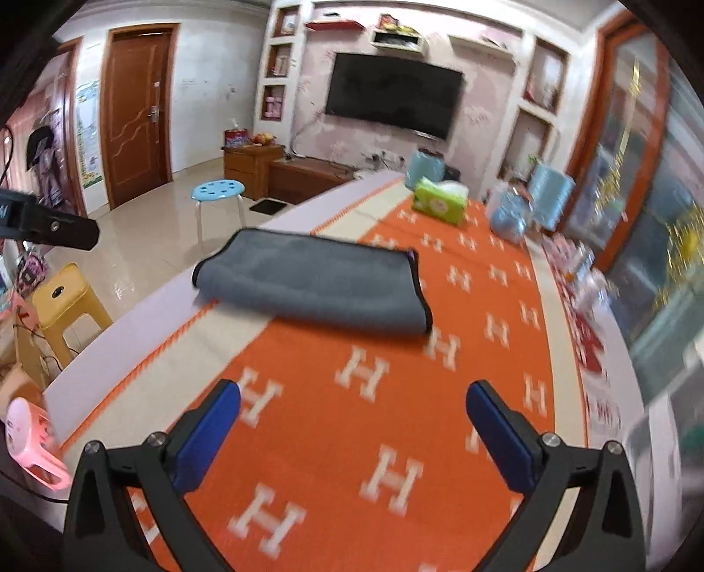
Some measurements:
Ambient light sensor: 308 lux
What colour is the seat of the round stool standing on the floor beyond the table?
The round stool's seat is light blue.
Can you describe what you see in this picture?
A folded grey cloth with dark edging lies on a table covered by an orange cloth with a pale H pattern, in a living room with stools and a wall-mounted television, and my two gripper fingers are in the foreground.
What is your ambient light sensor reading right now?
308 lux
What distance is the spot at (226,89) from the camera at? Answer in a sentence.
The estimated depth of the spot at (226,89) from the camera is 98.1 inches.
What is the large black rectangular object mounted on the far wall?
It is a flat-screen television.
